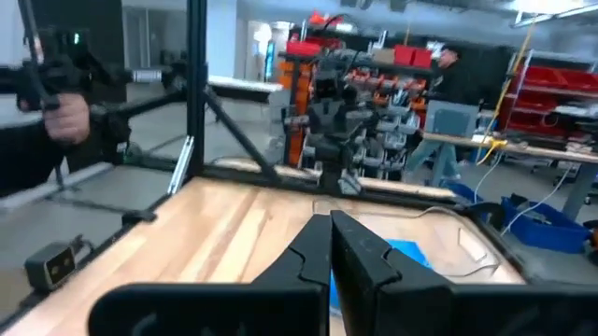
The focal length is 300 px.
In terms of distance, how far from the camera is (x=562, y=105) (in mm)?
3168

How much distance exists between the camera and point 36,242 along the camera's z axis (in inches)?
61.18

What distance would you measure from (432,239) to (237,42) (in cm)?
431.6

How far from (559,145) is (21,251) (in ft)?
10.828

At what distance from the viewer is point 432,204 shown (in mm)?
765

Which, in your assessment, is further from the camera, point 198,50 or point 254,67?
point 254,67

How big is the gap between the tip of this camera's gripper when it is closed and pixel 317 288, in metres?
0.075

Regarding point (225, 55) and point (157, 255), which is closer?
point (157, 255)

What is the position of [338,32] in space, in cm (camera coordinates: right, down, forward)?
(36.4, -128.9, 284.7)

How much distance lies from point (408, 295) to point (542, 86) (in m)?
4.134

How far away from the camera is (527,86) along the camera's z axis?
3.197 m

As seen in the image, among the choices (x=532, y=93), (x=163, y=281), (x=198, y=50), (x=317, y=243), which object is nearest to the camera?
(x=317, y=243)

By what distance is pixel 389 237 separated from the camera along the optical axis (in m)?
0.622

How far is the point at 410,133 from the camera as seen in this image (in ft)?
6.751

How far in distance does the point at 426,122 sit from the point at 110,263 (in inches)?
78.89

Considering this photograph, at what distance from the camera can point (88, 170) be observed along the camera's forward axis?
7.833 ft

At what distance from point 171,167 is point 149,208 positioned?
0.197 meters

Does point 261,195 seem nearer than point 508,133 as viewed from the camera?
Yes

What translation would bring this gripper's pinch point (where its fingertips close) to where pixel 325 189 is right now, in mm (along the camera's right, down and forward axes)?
(55, 34, 670)

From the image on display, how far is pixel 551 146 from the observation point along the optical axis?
80.77 inches

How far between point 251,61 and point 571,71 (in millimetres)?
3774

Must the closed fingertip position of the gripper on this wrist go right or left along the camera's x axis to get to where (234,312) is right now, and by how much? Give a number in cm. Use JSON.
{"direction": "left", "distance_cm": 1.8}

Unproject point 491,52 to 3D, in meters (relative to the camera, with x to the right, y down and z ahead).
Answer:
(2.052, -1.247, 3.223)

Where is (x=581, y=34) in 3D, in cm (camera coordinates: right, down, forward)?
(306.1, -146.4, 326.9)

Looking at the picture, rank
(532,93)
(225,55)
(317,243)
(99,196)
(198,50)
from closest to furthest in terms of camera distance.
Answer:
(317,243), (198,50), (99,196), (532,93), (225,55)

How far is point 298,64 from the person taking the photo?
2.215m

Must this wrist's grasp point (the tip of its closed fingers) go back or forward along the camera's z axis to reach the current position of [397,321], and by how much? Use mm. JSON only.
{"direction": "back", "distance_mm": 58}
